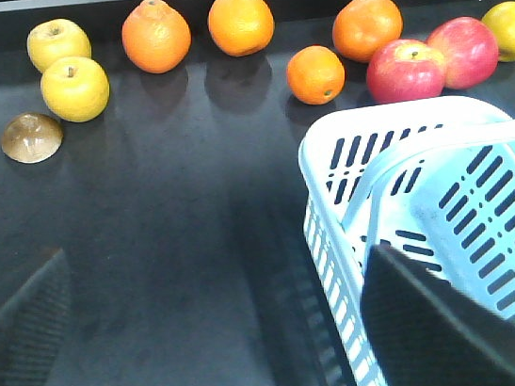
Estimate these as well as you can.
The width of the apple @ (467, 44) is 7 cm.
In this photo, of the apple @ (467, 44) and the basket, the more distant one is the apple.
